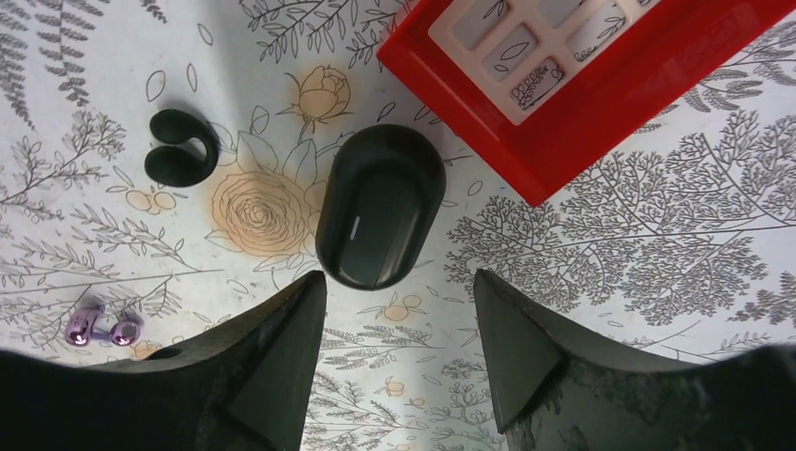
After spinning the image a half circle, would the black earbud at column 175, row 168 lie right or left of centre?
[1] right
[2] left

1

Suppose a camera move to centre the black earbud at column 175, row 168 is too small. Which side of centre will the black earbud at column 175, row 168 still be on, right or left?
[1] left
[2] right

1

